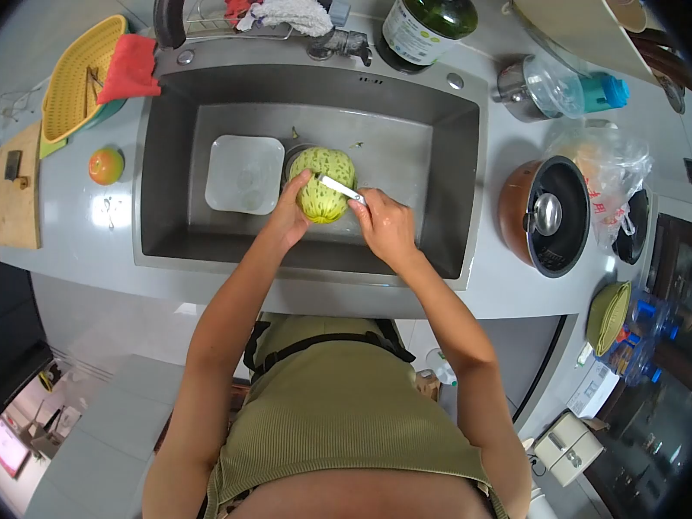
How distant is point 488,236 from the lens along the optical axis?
18.51 inches

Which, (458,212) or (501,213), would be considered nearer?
(501,213)

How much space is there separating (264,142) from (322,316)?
0.403m

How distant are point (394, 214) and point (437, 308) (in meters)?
0.148

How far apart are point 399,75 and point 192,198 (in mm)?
535

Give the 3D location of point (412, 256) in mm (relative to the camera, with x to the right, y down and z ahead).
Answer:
(96, -4, 376)

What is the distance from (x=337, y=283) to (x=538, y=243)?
1.461 ft

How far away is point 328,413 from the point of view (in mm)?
212

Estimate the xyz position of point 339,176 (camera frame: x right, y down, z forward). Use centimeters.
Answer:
(-0.9, -12.5, 38.6)

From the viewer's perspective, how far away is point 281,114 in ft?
1.817

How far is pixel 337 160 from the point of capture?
15.39 inches

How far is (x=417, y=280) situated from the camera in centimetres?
37.3

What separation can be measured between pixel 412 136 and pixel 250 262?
50.2 cm

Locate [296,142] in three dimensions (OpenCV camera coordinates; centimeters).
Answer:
(-11.5, -27.9, 58.0)

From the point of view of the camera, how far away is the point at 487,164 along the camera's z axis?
442 millimetres

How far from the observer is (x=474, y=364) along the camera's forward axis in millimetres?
321

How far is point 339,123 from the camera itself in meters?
0.584

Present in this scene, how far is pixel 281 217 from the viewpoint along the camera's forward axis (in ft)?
1.258

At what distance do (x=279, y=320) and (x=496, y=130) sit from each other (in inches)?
22.29
